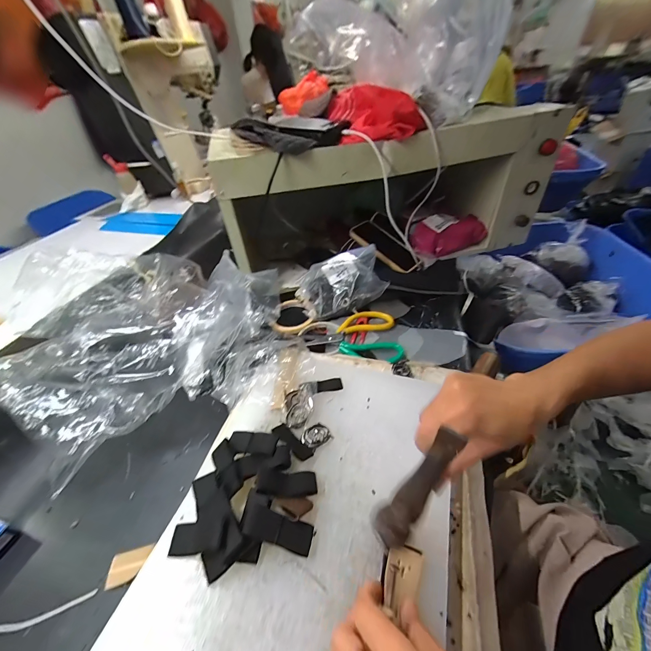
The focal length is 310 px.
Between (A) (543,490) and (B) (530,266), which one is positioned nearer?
(B) (530,266)

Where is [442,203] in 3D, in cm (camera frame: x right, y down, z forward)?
(28.3, -29.4, 73.7)

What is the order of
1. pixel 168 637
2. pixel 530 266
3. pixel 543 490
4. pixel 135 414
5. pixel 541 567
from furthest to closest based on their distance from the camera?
1. pixel 543 490
2. pixel 530 266
3. pixel 135 414
4. pixel 541 567
5. pixel 168 637

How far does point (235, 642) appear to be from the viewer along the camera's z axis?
23.6cm

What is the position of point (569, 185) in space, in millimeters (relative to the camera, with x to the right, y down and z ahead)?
(905, -518, 1133)

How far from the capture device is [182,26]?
0.949 m

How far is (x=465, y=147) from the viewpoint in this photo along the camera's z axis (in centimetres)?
56.4

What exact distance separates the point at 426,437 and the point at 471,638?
0.500 feet

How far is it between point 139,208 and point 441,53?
0.892 m

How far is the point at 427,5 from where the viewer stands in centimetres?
50.9

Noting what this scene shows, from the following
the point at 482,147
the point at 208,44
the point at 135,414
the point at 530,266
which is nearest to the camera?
the point at 135,414

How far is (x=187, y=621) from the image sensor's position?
0.810 ft

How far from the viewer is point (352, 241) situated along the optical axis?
2.241ft

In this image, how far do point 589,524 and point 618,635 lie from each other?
223 millimetres

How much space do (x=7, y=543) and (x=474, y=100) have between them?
91.2 centimetres

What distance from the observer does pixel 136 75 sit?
83.2cm

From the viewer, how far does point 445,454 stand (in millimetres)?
200

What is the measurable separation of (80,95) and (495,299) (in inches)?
66.34

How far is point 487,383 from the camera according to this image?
0.939 ft

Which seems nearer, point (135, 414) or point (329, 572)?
point (329, 572)

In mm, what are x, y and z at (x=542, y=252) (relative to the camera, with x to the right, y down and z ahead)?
(681, -230, 959)

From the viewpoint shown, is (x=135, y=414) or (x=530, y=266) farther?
(x=530, y=266)

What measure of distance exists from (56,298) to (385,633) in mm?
642
